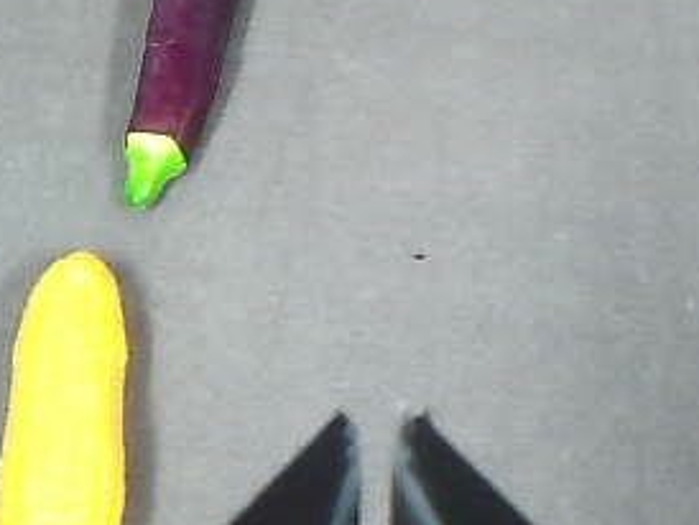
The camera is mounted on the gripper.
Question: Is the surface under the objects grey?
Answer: Yes, it is grey.

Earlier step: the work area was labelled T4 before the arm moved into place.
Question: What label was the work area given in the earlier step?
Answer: The work area was labelled T4.

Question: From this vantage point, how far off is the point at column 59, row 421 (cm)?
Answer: Around 41.2 cm.

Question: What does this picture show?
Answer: A purple eggplant with a green stem end and a long yellow object with a rounded tip lie on a grey surface, with the dark tips of a gripper at the bottom edge.

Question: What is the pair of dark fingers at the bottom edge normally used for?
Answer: They are normally used for gripping and picking up objects.

